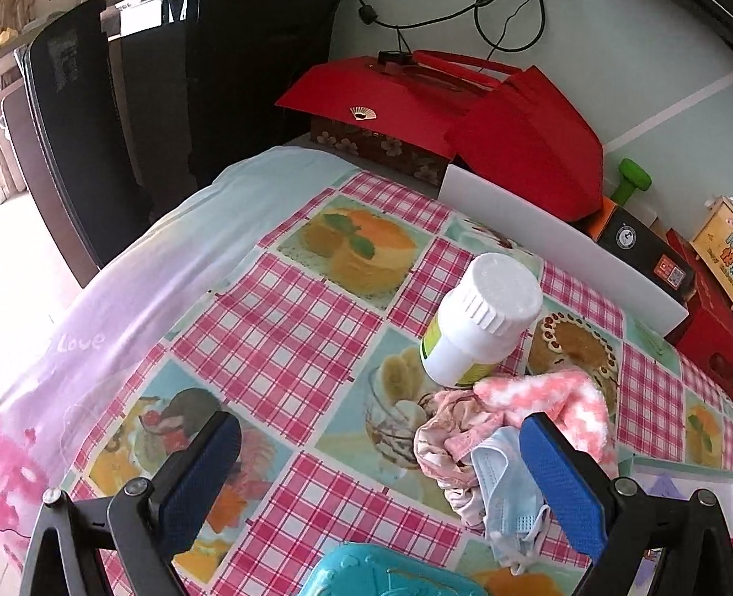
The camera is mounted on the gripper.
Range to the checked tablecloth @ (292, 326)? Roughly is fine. 26cm
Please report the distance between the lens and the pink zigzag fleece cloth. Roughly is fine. 18cm
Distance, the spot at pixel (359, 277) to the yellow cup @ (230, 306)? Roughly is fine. no yellow cup in view
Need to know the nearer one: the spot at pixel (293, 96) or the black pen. black pen not found
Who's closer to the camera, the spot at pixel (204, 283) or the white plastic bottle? the white plastic bottle
